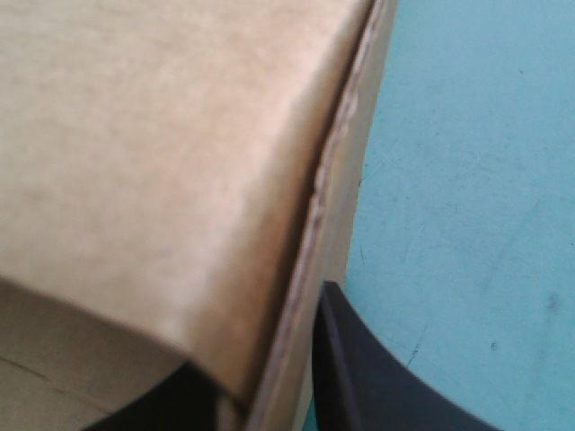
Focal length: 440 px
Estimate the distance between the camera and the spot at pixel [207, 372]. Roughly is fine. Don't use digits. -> eight centimetres
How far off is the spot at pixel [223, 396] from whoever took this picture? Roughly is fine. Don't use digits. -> seven centimetres
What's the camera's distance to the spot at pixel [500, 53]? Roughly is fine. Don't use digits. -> twenty-nine centimetres
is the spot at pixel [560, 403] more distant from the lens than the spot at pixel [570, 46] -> no
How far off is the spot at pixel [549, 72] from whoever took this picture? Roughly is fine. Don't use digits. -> twenty-eight centimetres
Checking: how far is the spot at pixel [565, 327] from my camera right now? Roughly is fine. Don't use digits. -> twenty-two centimetres
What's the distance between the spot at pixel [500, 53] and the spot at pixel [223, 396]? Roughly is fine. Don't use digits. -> twenty-nine centimetres
